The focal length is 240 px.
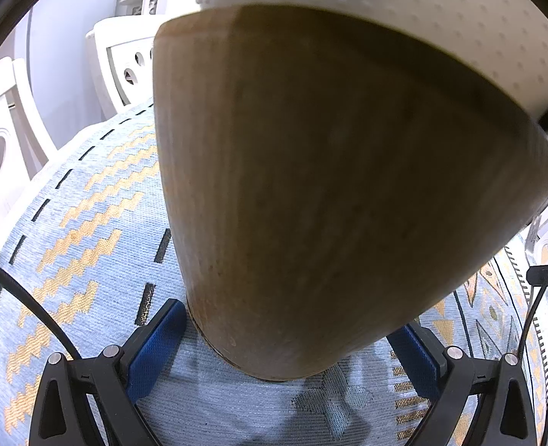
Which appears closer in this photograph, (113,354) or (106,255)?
(113,354)

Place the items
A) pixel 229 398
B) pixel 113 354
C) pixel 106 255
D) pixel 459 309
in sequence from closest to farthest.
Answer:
1. pixel 113 354
2. pixel 229 398
3. pixel 106 255
4. pixel 459 309

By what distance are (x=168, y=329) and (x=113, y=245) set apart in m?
0.07

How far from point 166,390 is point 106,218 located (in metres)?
0.12

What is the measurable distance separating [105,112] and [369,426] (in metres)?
0.52

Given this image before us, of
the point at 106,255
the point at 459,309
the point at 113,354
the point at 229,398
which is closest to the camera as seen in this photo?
the point at 113,354

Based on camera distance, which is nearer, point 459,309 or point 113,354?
point 113,354

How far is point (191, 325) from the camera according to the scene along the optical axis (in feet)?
0.34

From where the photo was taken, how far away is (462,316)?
13.6 centimetres

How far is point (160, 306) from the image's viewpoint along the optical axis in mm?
107

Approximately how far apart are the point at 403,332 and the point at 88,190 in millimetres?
228

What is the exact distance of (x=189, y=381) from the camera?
0.09 metres

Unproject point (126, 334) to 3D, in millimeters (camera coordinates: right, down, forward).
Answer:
(-75, 55, 91)

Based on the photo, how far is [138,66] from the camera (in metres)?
0.36

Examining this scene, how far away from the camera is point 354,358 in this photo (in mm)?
107

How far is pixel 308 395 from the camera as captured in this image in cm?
9.1

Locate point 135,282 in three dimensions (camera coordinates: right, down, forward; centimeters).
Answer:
(-7.8, 3.2, 11.2)

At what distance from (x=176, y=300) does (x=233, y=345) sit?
0.145ft

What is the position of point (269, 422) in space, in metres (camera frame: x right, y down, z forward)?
(-0.003, 0.091, 0.079)

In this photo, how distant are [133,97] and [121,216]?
0.38 metres

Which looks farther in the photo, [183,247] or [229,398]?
[229,398]

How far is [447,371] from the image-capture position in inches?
1.98

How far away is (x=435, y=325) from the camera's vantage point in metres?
0.13
